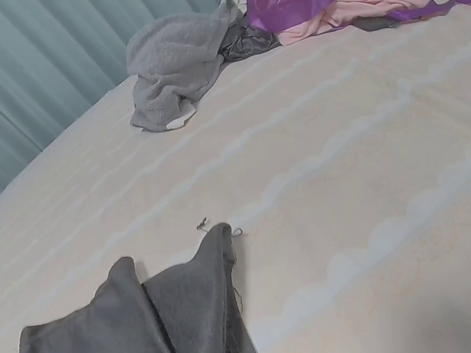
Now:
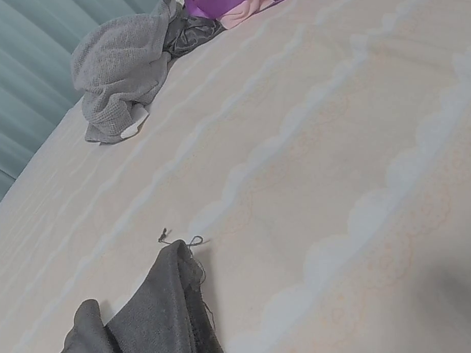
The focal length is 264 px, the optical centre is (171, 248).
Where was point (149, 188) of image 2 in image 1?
[191, 179]
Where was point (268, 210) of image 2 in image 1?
[302, 218]
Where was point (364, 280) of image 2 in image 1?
[375, 288]
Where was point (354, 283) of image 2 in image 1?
[366, 290]
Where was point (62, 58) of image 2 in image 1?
[108, 37]
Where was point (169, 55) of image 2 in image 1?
[223, 59]
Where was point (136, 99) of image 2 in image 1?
[186, 94]
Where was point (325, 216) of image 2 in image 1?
[350, 231]
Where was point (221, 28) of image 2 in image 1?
[277, 43]
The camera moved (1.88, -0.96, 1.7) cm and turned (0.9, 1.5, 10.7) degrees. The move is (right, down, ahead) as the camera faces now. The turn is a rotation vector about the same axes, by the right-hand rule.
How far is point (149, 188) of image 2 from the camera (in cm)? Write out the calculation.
Match in image 1: (191, 179)
Lens distortion: small
With the camera's turn undone = (191, 179) rotated by (-0.9, -1.5, -10.7) degrees = (171, 182)
Shift in x = 171 - 149 = 22 px
Pixels from centre = 171 - 171 = 0 px
Depth = (focal length * move right - pixels from centre * move ahead) / shift = (264 * 1.88 - 0 * 1.7) / 22 = (496.32 - 0) / 22 = 496.32 / 22 = 22.6 cm
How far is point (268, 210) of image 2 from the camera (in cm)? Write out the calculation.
Match in image 1: (302, 218)
Lens distortion: too large to triangulate
Depth: about 12.9 cm
